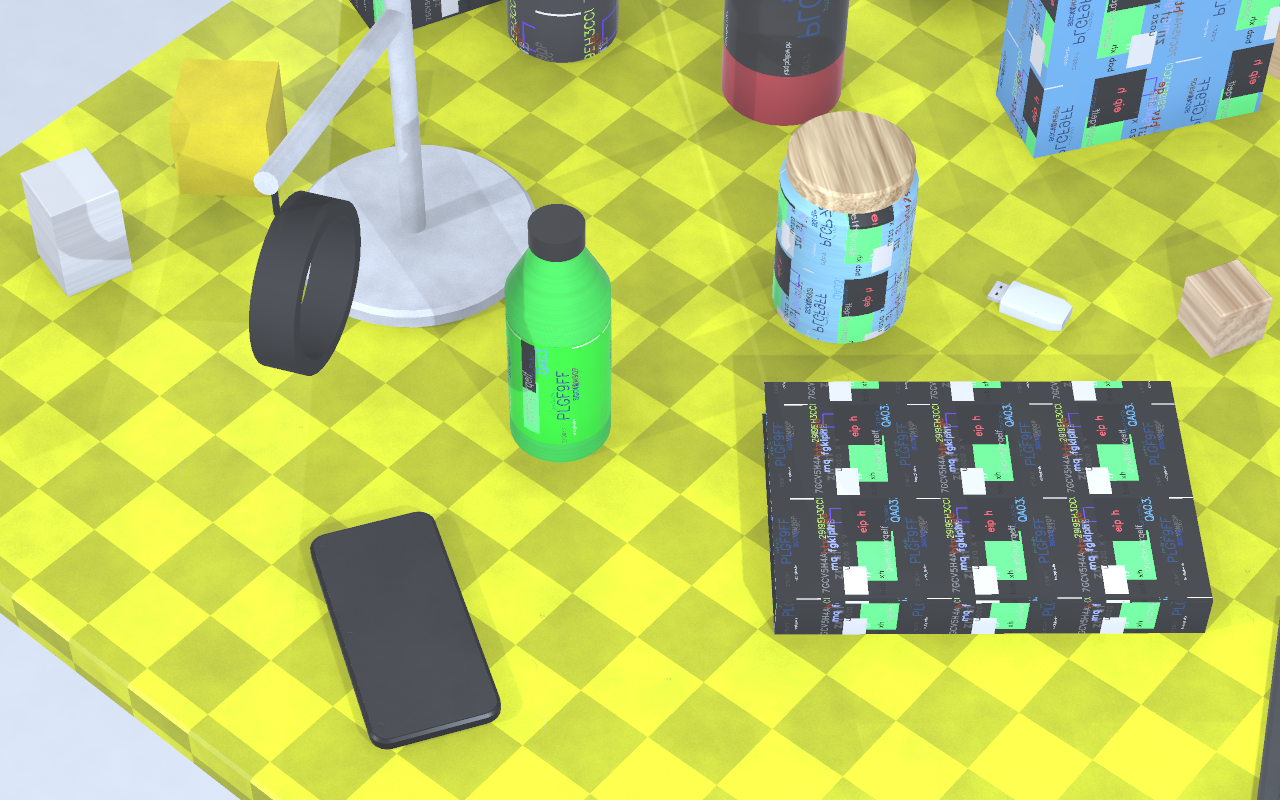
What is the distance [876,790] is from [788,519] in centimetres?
16.0

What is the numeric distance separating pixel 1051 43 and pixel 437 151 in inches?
14.71

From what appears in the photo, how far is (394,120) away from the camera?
5.008 feet

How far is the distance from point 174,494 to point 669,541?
27.2 cm

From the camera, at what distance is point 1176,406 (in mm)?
1520

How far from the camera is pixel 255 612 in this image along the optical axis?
1.42 m

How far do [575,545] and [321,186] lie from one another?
308 millimetres

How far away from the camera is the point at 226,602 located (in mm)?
1420

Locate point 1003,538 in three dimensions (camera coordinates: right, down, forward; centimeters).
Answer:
(19.2, 7.3, 141.9)

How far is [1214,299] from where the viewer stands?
1527 millimetres

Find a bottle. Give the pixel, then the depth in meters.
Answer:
(558, 340), 1.415 meters

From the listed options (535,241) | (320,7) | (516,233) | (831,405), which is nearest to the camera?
(535,241)

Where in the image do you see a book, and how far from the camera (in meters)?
(981, 509), 1.432 meters

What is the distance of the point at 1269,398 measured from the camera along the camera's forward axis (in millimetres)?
1524

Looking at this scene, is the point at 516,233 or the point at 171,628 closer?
the point at 171,628

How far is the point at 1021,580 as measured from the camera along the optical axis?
1400 mm

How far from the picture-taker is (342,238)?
4.601ft

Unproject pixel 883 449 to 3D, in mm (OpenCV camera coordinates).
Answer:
(132, 27, 1460)

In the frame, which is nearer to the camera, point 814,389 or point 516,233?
point 814,389
